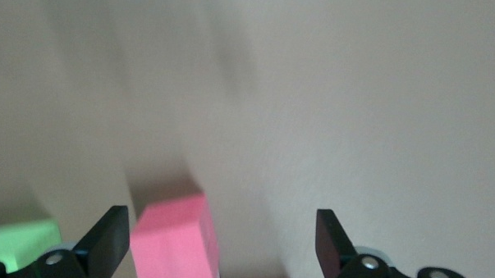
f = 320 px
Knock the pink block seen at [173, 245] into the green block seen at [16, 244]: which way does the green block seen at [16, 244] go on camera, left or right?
left

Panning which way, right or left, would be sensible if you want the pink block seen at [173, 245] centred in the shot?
left

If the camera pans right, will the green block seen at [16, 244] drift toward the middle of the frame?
no

